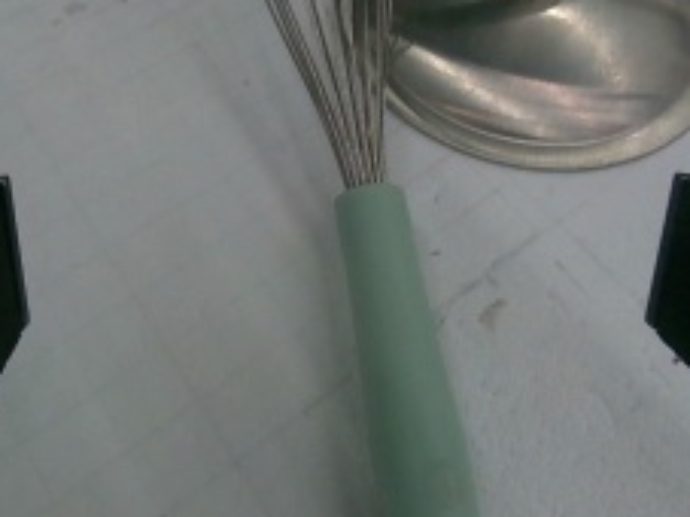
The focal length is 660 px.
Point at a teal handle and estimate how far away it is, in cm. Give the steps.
Position in the image: (424, 475)
Opposite edges: (360, 371), (438, 358)
Apparent span = √((438 − 360)² + (371 − 358)²) = 79 px
True span ≈ 2.1 cm
Distance from the camera = focal length × true span / apparent span = 660 × 2.1 / 79 = 17.5 cm
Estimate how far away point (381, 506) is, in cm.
16.4
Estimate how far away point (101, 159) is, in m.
0.236
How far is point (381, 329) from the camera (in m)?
0.178
